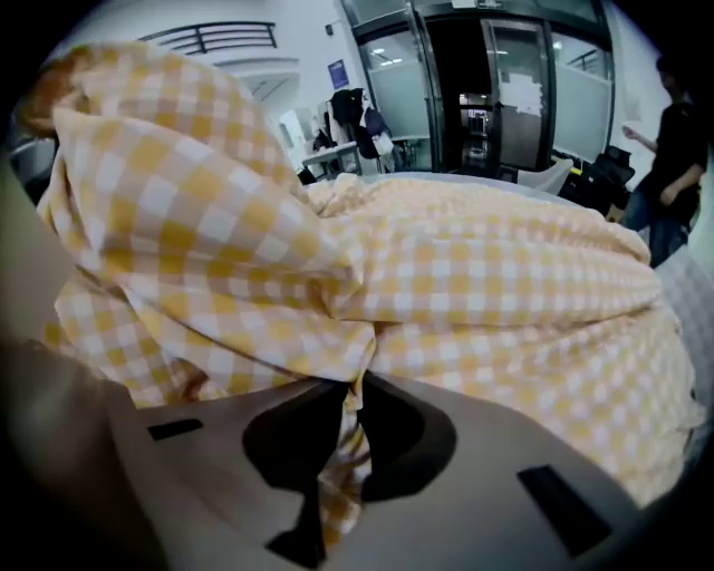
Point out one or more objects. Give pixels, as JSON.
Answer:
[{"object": "bystander", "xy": [669, 146]}]

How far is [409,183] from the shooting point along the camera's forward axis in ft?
0.920

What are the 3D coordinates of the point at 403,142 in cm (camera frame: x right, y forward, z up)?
(77.7, 221.1, 246.5)

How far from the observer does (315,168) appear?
2245mm

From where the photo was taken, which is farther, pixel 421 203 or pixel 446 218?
pixel 421 203

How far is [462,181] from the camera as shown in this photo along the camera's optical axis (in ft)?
0.884

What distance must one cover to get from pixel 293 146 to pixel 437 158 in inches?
95.76

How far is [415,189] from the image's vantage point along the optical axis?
264 millimetres

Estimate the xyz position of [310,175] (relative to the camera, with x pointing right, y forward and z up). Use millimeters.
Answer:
(-572, 1827, 1434)

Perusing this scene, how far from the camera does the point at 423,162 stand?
2.307m

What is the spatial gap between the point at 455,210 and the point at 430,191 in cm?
8.2

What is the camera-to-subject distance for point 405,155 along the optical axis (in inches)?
94.23

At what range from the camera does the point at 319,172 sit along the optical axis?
228.2cm

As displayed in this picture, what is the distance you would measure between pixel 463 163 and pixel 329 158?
197.3 cm

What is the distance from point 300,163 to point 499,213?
3.442 metres

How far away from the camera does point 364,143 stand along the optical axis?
6.246 feet
